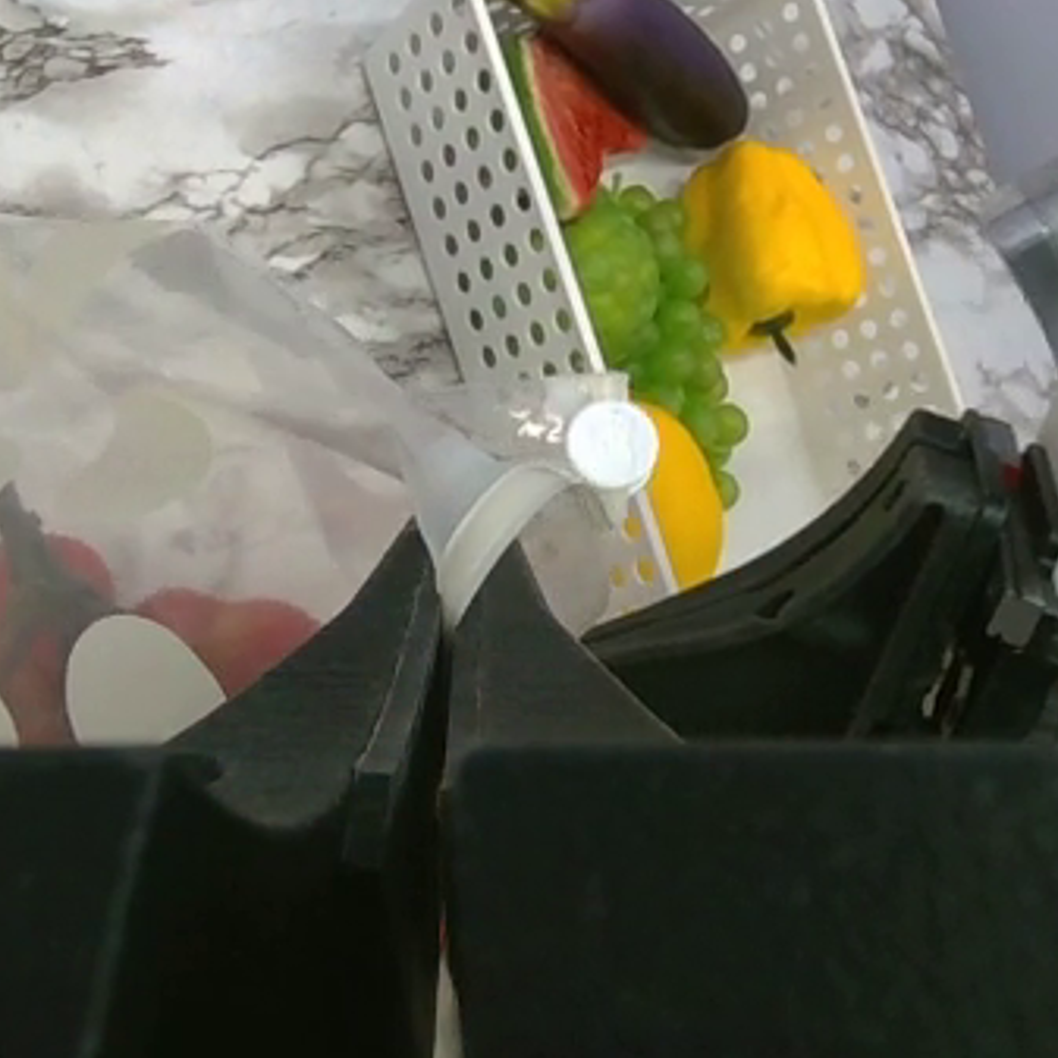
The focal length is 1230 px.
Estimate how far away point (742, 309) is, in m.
0.527
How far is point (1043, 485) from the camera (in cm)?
23.2
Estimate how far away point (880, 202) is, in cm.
54.8
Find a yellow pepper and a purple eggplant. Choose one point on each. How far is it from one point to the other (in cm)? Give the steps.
Yellow pepper: at (770, 227), depth ~ 51.9 cm
Purple eggplant: at (638, 45), depth ~ 48.1 cm
Offset in the image plane ~ 8.9 cm
Depth offset = 51.9 - 48.1 = 3.8 cm
Straight-line distance = sqrt(offset in the image plane**2 + depth offset**2) = sqrt(8.9**2 + 3.8**2) = 9.7 cm
